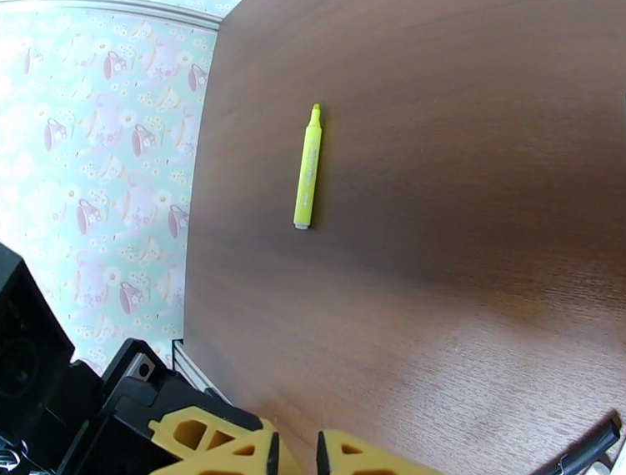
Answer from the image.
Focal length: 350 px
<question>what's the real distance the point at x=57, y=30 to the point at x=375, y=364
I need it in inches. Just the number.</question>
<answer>31.8</answer>
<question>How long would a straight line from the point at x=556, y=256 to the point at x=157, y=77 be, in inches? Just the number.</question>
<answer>28.8</answer>
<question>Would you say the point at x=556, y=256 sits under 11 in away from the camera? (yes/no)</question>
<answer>yes</answer>
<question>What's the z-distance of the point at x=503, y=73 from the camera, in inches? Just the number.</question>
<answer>7.2</answer>
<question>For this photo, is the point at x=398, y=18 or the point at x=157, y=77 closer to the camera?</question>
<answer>point at x=398, y=18</answer>
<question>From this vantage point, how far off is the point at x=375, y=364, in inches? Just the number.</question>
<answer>10.2</answer>
